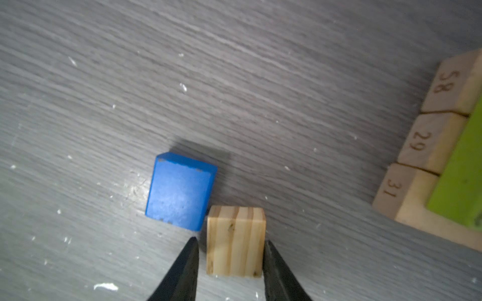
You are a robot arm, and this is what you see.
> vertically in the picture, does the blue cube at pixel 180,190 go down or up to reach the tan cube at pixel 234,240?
down
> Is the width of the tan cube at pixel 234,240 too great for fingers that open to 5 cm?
no
